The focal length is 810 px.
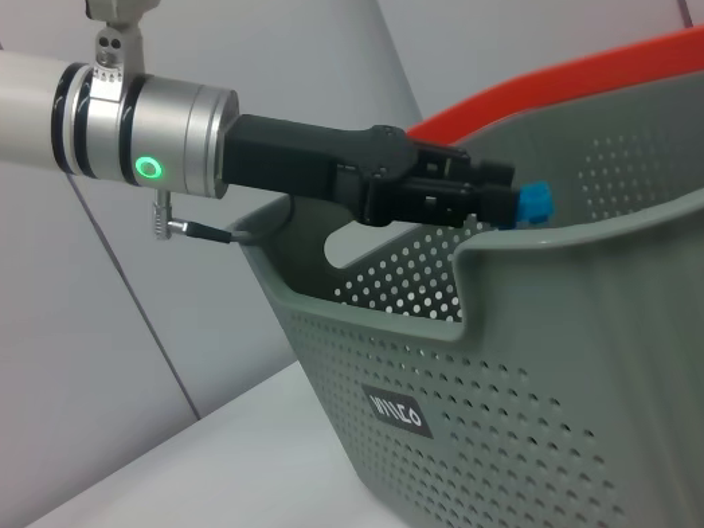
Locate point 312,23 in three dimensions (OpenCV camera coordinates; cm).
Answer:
(-4.0, -24.0, 82.4)

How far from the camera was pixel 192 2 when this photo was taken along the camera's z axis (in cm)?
77.2

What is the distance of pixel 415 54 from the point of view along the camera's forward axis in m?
0.80

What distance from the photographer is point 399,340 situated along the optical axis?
1.096 feet

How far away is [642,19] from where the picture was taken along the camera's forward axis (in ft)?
1.74

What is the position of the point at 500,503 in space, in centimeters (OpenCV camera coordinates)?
(6.1, 9.9, 33.6)

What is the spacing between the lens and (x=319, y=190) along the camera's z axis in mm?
423

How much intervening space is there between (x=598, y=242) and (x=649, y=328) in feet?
0.10

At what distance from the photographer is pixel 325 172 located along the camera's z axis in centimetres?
41.7

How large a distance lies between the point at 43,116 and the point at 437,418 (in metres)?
0.24

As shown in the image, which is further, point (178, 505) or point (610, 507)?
point (178, 505)

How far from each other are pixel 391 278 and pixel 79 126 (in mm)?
249

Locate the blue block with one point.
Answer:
(536,203)

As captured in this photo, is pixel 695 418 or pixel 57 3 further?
pixel 57 3

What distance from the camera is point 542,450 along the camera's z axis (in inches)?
11.41

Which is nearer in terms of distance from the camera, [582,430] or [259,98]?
[582,430]

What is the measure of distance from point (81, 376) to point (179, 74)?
0.981 feet

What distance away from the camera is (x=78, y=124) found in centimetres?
40.1
